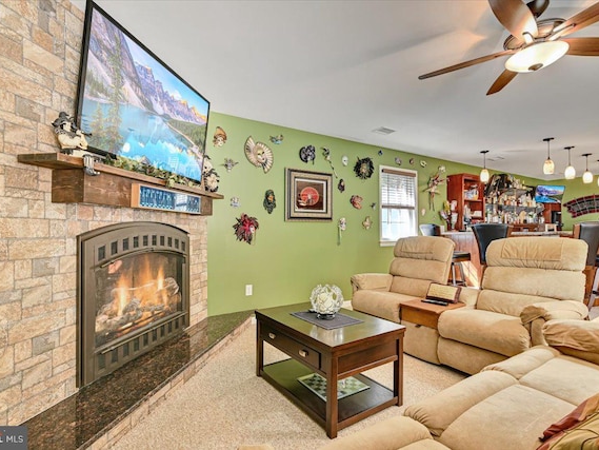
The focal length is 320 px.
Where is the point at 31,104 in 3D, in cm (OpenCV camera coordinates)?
(-145, -65, 172)

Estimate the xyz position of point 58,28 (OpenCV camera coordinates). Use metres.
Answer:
(-1.42, -1.15, 1.87)

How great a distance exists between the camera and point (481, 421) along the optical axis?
47.3 inches

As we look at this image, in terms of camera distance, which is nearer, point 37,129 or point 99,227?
point 37,129

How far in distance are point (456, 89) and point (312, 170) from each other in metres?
2.04

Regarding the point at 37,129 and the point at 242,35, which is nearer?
the point at 37,129

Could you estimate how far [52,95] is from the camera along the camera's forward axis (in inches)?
72.5

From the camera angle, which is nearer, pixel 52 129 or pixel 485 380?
pixel 485 380

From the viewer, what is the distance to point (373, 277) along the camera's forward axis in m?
3.78

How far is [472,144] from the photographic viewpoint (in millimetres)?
5386

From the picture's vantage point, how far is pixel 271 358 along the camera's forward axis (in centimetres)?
297

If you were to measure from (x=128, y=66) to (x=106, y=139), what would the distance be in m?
0.57

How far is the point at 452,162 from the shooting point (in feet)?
22.0

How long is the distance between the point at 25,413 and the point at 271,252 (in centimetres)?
288

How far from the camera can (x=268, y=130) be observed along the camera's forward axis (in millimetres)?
4237

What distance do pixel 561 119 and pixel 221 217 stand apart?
4.42 meters

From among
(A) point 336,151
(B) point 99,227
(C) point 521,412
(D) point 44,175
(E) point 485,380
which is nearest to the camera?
(C) point 521,412

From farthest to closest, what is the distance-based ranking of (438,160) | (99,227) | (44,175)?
(438,160)
(99,227)
(44,175)

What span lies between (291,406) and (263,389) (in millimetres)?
303

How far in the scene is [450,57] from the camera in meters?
2.63

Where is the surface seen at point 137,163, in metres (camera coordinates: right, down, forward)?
(-1.18, -0.45, 2.34)

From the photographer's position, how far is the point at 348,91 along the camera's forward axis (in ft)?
10.7

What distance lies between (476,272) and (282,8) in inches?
189
